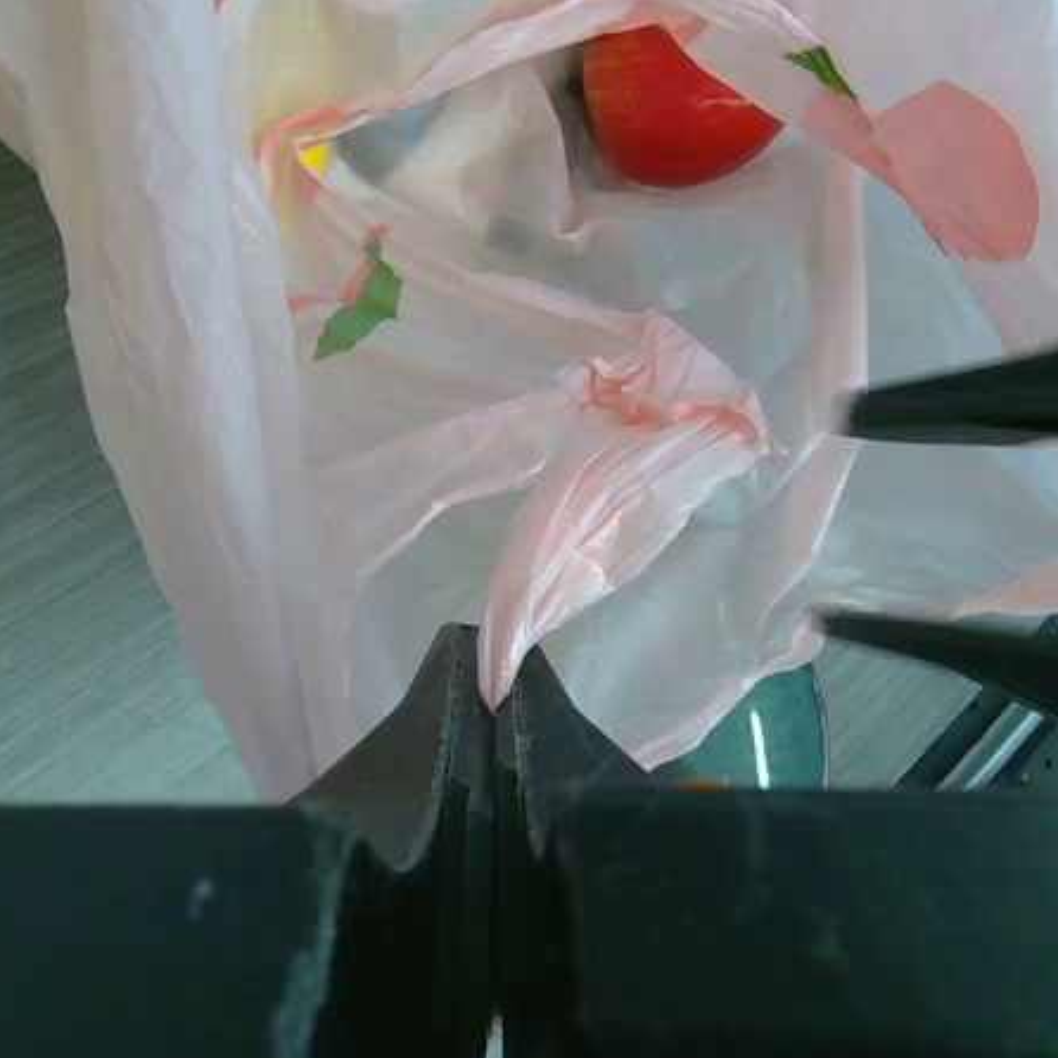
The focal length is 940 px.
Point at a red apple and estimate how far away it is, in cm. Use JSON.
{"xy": [674, 124], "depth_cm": 32.0}
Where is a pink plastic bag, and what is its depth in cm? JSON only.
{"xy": [456, 378], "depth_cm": 30.0}
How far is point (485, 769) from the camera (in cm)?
9.0
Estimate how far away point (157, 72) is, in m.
0.165
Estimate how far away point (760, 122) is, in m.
0.320
